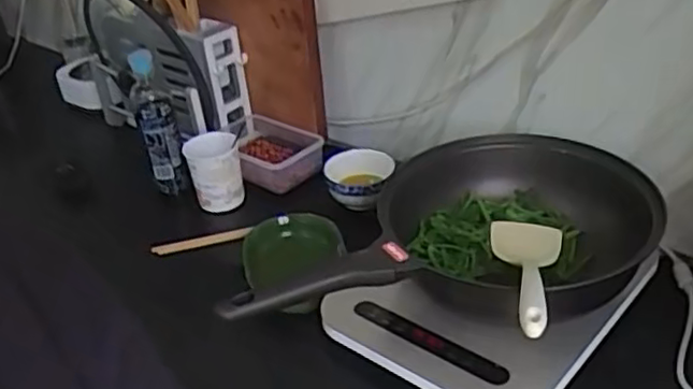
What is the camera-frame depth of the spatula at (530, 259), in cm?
75.6
